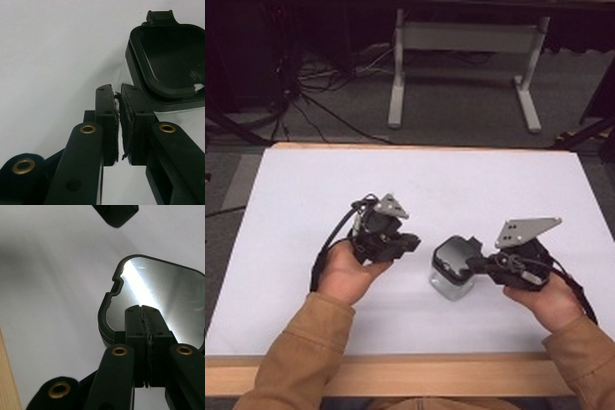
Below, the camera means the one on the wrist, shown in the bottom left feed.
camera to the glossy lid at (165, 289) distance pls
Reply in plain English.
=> Roughly 0.116 m.
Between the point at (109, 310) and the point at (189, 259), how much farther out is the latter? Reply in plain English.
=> Approximately 0.141 m.
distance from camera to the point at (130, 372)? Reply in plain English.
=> About 0.059 m from the camera.
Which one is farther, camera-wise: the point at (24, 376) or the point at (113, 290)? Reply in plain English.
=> The farther one is the point at (24, 376).
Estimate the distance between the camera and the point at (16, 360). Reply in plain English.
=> Close to 0.209 m.
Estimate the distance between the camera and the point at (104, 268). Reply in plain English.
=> Maybe 0.262 m.
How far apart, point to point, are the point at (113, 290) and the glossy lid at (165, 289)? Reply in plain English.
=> roughly 0.035 m
